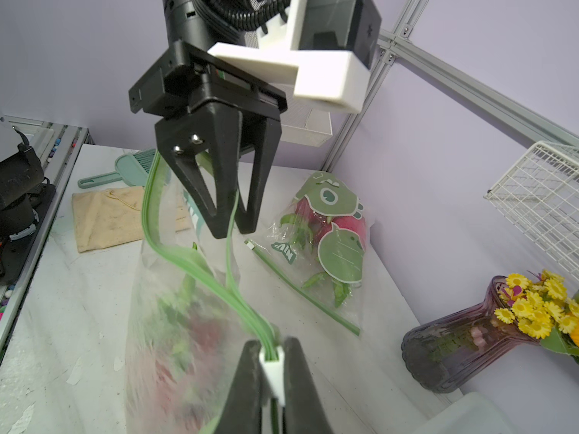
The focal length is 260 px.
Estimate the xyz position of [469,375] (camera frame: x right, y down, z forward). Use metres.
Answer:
(0.288, 0.238, 0.451)

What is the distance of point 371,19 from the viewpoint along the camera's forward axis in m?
0.118

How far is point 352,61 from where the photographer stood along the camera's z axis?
4.58 inches

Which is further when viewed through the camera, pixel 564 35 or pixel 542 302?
pixel 564 35

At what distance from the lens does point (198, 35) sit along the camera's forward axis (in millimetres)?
160

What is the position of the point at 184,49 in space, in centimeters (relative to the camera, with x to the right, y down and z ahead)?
(-5.7, -8.4, 13.1)

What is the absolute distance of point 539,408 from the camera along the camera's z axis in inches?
17.70

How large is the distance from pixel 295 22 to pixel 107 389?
1.386 ft

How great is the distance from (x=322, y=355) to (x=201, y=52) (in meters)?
0.461

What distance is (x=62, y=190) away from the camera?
473mm

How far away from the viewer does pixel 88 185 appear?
49.9 centimetres

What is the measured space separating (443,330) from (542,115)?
0.367 metres

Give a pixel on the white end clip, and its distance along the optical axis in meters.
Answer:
[274, 371], 0.081 meters

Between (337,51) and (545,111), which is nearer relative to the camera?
(337,51)

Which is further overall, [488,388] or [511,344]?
[488,388]

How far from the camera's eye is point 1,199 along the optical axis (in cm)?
31.1

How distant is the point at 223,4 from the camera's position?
0.164 metres

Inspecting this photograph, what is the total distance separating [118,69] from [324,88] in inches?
24.86
